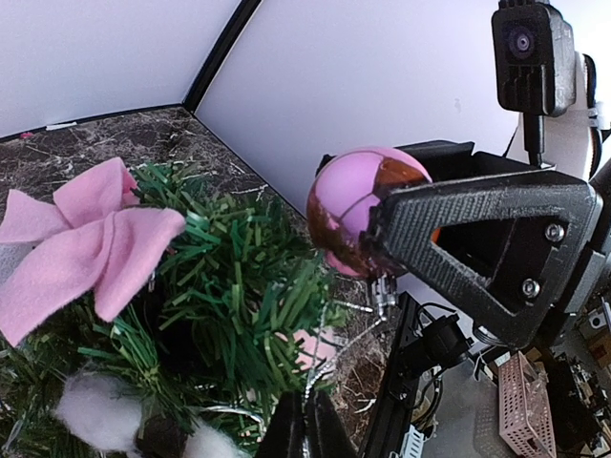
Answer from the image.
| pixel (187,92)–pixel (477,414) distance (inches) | 42 |
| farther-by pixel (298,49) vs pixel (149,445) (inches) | 22 |
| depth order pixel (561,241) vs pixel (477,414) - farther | pixel (477,414) |
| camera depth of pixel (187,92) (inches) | 30 |
